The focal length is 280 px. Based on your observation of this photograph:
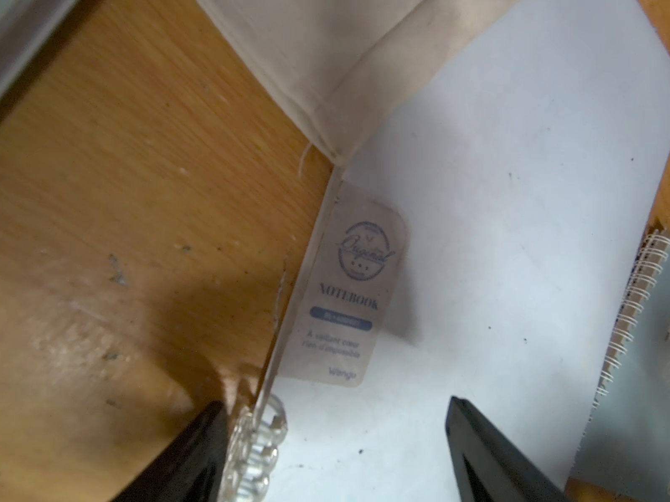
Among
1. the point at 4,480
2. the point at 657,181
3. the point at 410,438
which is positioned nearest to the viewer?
the point at 4,480

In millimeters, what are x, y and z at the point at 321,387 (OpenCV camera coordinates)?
(-5, 48, 106)

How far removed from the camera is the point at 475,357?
0.13m

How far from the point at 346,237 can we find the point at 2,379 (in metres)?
0.10

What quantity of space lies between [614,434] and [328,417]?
0.715 ft

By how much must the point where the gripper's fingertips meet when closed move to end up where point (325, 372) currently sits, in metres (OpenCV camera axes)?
(-0.002, -0.008, 0.011)

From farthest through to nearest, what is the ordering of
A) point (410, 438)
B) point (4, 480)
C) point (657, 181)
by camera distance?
point (657, 181) → point (410, 438) → point (4, 480)

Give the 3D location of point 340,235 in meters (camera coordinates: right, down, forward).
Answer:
(0.002, -0.005, 0.099)

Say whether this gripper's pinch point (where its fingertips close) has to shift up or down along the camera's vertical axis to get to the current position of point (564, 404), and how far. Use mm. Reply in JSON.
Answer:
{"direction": "down", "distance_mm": 32}

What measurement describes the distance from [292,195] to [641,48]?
7.46 inches

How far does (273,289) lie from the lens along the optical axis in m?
0.09

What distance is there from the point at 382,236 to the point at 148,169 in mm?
76

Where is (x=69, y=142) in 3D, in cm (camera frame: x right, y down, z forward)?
(-6.6, -2.5, 6.9)

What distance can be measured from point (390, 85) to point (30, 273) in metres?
0.11

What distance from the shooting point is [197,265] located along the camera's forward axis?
0.08 metres

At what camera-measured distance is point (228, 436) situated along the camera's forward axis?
95 mm

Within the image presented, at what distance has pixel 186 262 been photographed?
8.3 cm

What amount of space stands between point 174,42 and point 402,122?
7.1cm

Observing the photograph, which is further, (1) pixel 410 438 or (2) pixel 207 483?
(1) pixel 410 438

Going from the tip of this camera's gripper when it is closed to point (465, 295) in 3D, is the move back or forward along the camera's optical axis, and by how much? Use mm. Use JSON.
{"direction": "forward", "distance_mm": 28}

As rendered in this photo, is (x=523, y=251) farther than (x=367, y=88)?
Yes

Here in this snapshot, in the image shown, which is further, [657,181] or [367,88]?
[657,181]

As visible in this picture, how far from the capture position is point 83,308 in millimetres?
75

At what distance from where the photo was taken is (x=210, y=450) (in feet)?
0.26

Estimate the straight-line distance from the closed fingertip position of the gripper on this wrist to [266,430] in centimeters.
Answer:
2.6

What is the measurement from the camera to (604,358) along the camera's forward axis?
0.17 metres

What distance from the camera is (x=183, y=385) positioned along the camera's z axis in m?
0.09
